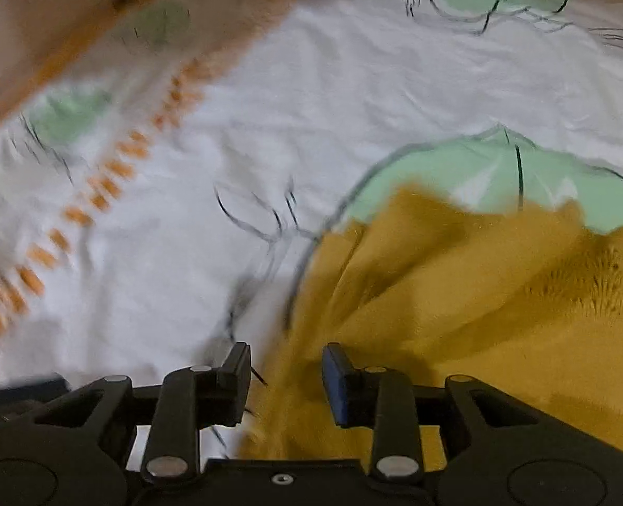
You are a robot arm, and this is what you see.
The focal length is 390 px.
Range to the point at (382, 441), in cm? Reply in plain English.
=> From where the picture was taken, the point at (382, 441) is about 6.5 centimetres away.
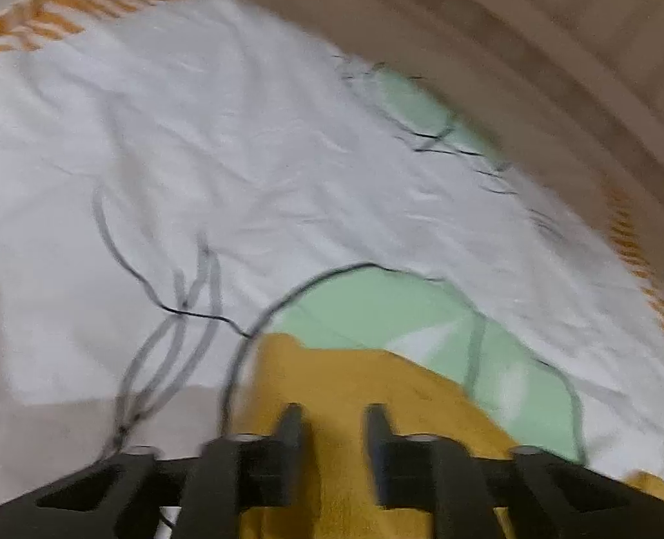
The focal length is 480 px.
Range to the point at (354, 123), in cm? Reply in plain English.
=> From where the picture was taken, the point at (354, 123) is about 43.5 centimetres away.
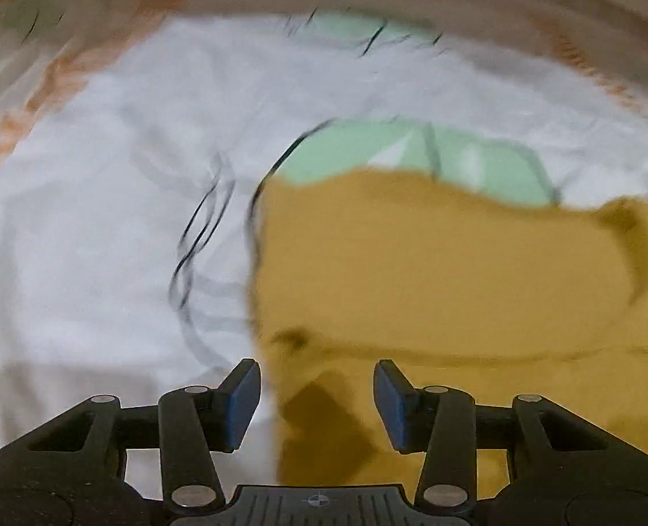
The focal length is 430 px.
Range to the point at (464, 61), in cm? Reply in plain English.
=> From where the picture was taken, the point at (464, 61) is about 48.1 centimetres away.
